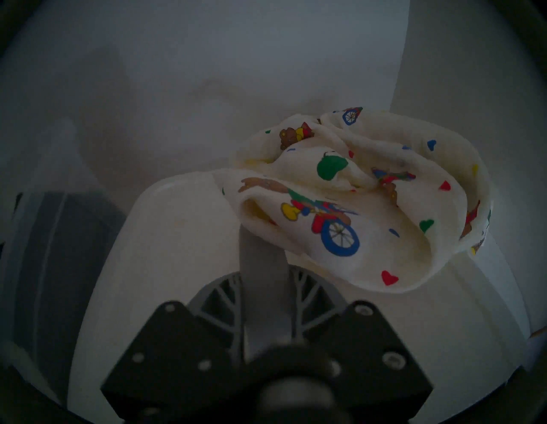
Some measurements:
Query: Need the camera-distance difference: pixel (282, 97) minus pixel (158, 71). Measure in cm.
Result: 8.7
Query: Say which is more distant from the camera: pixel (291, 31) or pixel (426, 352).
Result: pixel (291, 31)
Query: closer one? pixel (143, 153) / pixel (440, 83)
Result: pixel (440, 83)
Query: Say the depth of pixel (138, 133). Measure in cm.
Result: 34.4
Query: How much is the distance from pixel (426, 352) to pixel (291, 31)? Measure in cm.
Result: 46.9
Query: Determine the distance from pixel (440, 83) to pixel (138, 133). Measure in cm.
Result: 52.7
